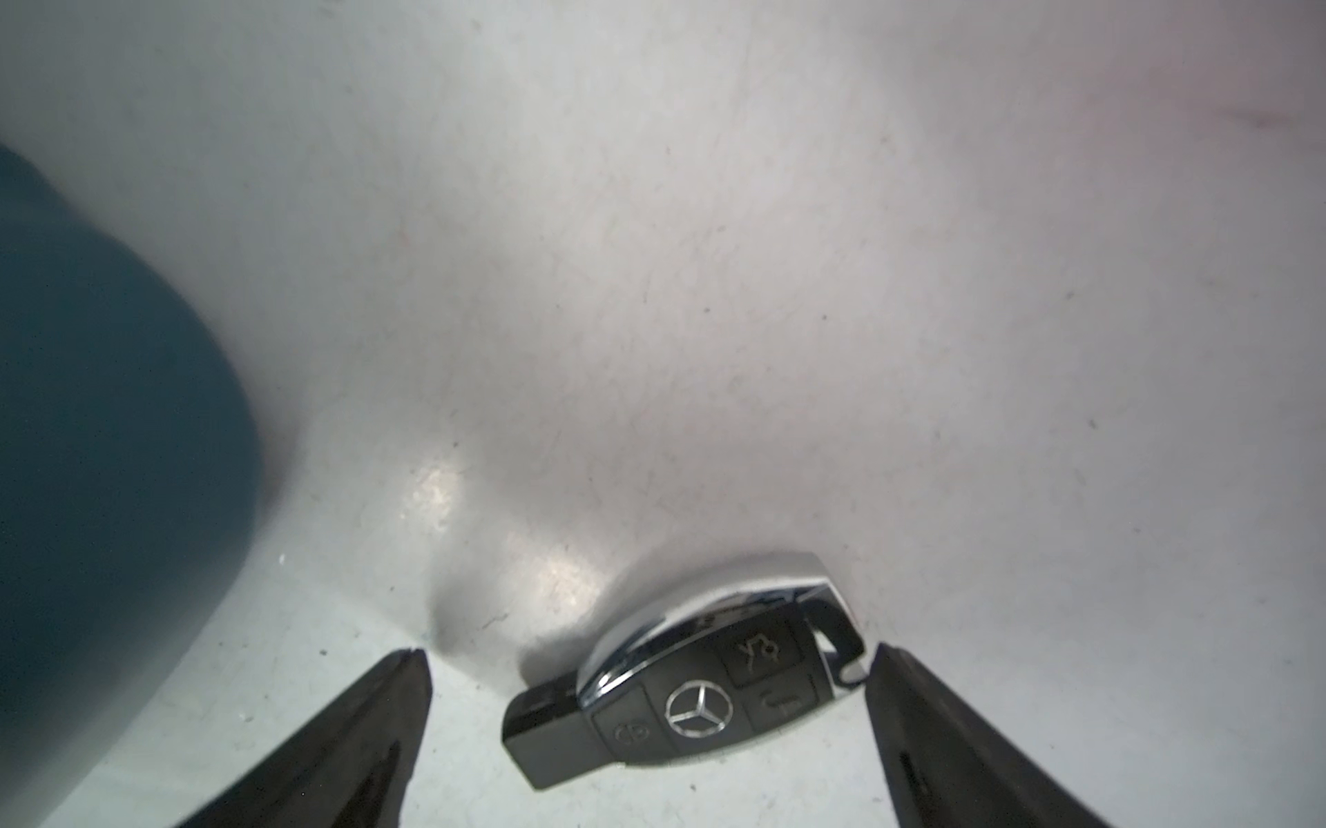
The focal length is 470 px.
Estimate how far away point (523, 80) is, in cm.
7.2
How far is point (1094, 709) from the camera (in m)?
0.11
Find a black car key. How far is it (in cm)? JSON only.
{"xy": [743, 651], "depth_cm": 9.0}
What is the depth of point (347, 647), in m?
0.10
